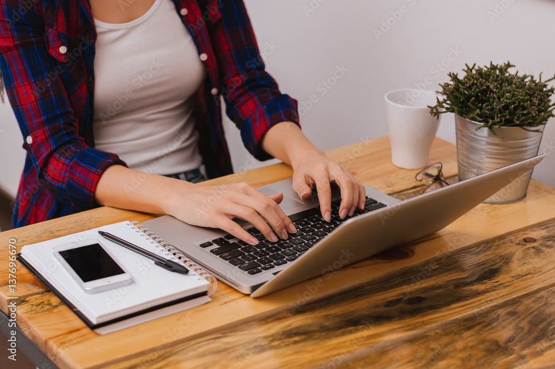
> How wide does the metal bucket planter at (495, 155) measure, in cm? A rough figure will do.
About 11 centimetres.
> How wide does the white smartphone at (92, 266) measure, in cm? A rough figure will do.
About 5 centimetres.
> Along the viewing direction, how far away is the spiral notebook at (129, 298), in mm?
Close to 725 millimetres.
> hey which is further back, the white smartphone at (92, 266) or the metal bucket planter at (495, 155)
the metal bucket planter
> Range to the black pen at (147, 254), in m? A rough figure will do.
About 0.79 metres from the camera.
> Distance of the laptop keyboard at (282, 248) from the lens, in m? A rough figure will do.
Depth: 0.81 metres.
